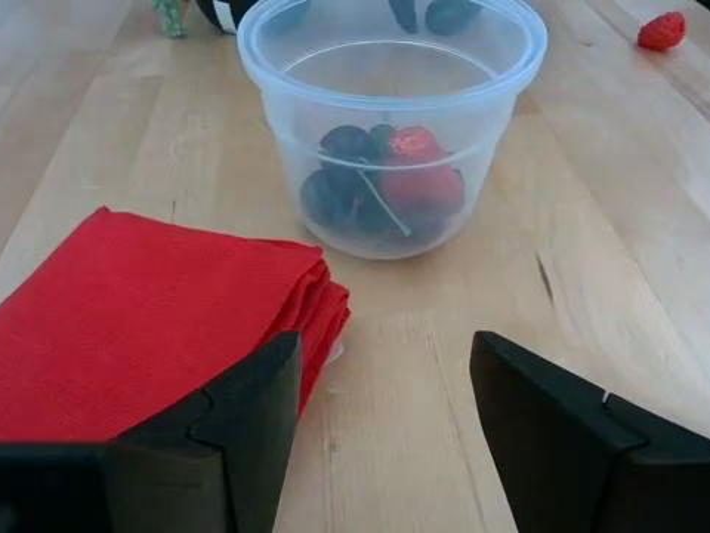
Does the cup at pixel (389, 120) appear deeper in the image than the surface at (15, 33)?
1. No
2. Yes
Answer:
1
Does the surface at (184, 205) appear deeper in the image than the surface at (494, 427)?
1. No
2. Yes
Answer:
2
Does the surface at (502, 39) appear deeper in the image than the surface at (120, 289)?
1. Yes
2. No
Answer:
1
